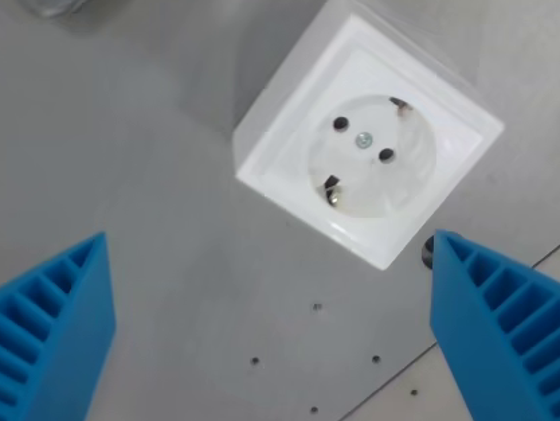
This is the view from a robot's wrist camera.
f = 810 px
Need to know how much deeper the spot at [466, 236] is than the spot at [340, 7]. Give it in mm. Depth difference is 61 millimetres.
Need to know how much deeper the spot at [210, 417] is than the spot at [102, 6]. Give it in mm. Depth difference is 69 millimetres.
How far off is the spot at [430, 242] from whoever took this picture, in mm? 319 millimetres or so.
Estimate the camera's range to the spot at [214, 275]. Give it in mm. Roughly 321 millimetres.
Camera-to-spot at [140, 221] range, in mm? Roughly 311 millimetres.
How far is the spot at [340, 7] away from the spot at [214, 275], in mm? The distance is about 118 millimetres.
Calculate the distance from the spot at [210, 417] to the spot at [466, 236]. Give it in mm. Estimated: 134 millimetres.
